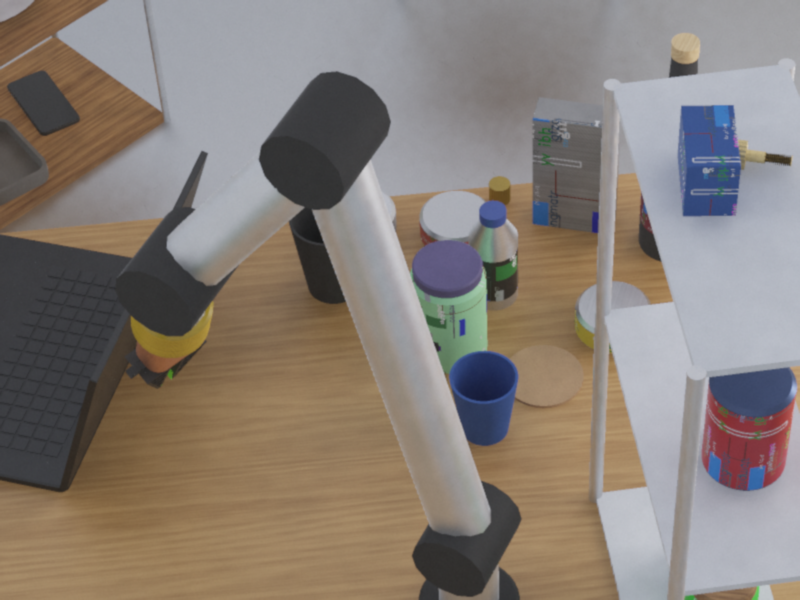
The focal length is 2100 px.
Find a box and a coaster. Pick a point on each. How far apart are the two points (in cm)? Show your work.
Box: at (708, 160), depth ≈ 163.0 cm
Coaster: at (547, 376), depth ≈ 231.1 cm
Gap in the image plane ≈ 20.7 cm
Depth gap = 231.1 - 163.0 = 68.1 cm
Total distance = √(gap in the image plane² + depth gap²) = √(20.7² + 68.1²) = 71.2 cm
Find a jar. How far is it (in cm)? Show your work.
Position in the image: (452, 298)
Edges: (437, 241), (473, 351)
Size in the image = √((473 - 437)² + (351 - 241)²) = 116 px
Actual size ≈ 13.0 cm
Distance from the camera = focal length · actual size / size in the image = 2100 · 13.0 / 116 = 235.3 cm
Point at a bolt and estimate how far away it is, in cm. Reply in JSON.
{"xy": [760, 156], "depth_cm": 168.7}
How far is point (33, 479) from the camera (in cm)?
223.5
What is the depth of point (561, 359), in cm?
232.7
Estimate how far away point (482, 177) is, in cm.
339.6
